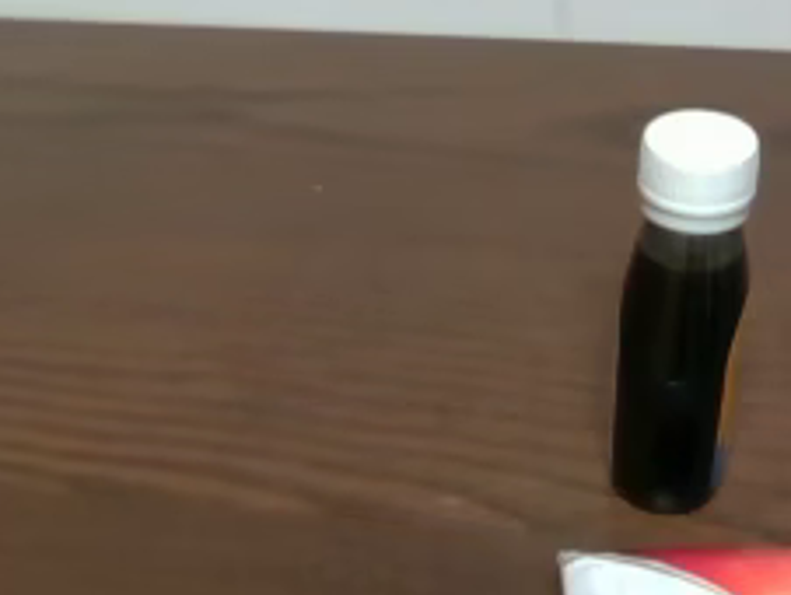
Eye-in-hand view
> Let me know whether the white cap at pixel (701, 145) exceeds 7 centimeters in width. Return JSON.
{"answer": false}
